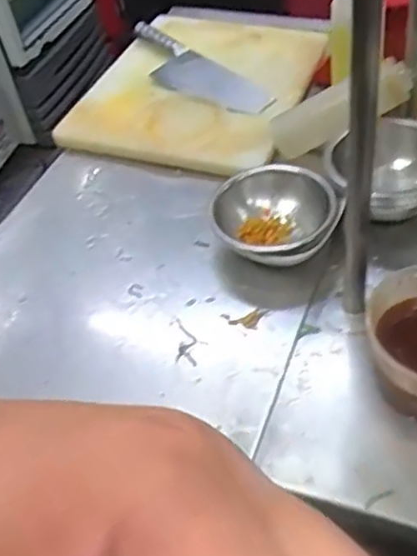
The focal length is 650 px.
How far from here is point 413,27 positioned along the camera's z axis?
796 millimetres

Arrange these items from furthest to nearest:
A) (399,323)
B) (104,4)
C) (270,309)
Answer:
(104,4) → (270,309) → (399,323)

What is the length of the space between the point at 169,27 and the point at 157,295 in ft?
1.913

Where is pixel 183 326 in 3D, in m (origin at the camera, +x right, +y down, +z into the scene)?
(-0.029, 0.056, 0.762)

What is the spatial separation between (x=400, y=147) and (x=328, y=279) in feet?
0.666

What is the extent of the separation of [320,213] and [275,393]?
24.4 cm

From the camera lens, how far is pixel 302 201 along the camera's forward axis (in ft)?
2.669

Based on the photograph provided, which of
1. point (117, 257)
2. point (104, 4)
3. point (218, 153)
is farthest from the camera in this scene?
point (104, 4)

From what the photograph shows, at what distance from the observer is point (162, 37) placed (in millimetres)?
1119

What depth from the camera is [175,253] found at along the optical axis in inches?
33.41

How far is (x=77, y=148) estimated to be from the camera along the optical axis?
1.004m

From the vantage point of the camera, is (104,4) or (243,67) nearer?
(243,67)

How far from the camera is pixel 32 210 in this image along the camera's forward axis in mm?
921

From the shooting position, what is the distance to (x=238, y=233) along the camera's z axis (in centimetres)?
83.5

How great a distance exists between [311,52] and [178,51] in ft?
0.740

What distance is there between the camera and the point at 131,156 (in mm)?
967

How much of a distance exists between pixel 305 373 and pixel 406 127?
34.1cm

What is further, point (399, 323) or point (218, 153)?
point (218, 153)

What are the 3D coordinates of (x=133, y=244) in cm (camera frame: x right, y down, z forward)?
(-9.9, -4.4, 87.1)

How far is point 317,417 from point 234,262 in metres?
0.240

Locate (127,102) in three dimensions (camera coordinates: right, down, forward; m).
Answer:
(-0.130, -0.283, 1.048)

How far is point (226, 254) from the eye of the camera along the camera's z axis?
2.743 feet

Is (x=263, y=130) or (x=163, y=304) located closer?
(x=163, y=304)
